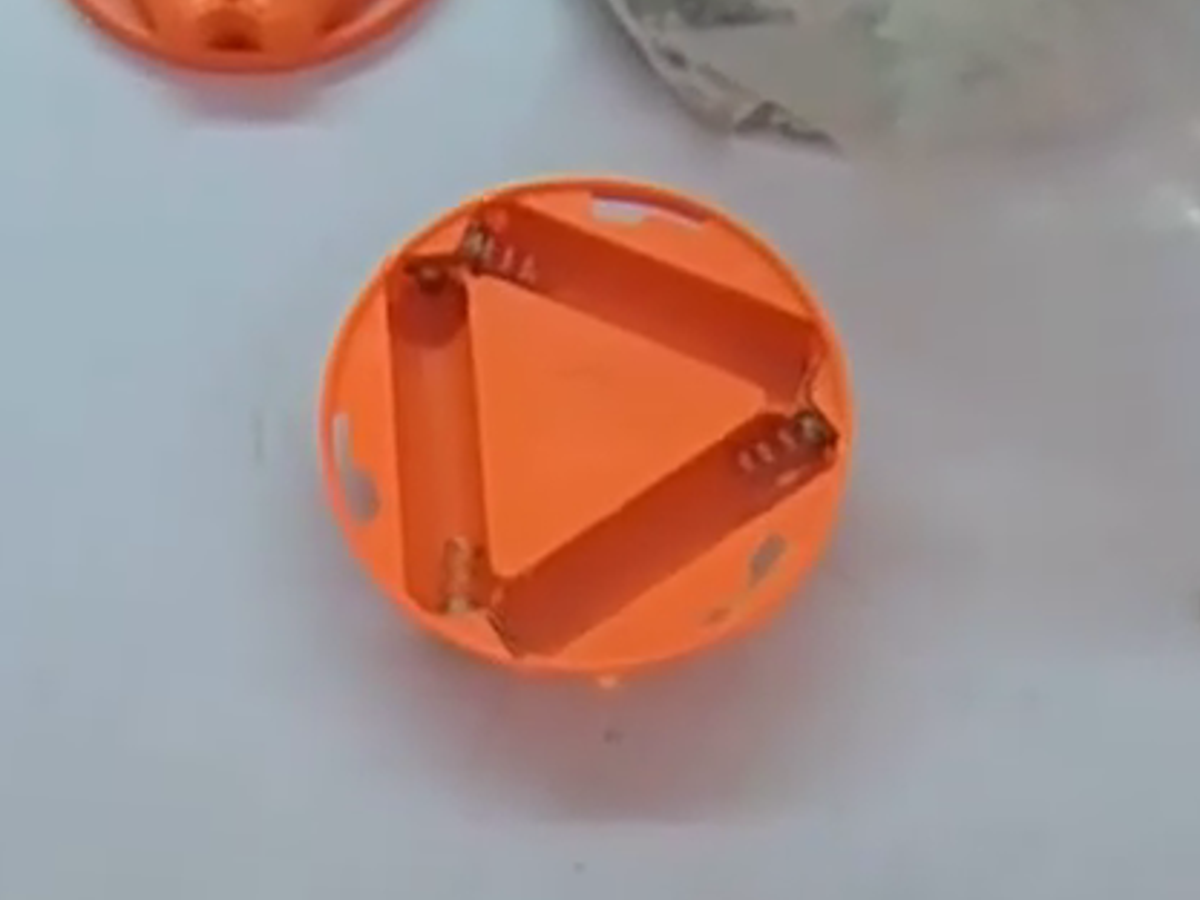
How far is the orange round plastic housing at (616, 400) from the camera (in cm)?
24.9
